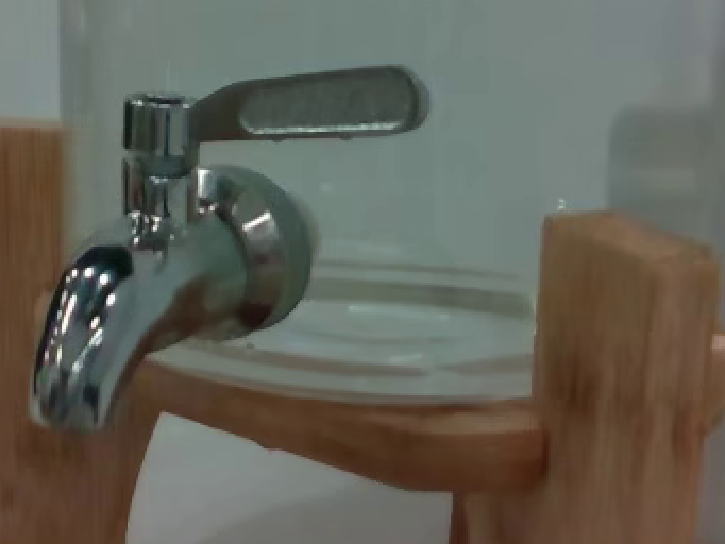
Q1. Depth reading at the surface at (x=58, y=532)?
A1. Depth: 33.7 centimeters.

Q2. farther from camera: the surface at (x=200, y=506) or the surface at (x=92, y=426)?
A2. Looks like the surface at (x=200, y=506).

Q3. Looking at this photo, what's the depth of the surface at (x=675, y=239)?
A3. Approximately 22.6 centimeters.

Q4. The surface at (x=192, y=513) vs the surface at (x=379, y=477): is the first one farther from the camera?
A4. Yes.

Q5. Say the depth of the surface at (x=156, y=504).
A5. Somewhere near 44.5 centimeters.

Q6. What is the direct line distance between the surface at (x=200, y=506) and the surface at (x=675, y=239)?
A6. Around 26.2 centimeters, point to point.

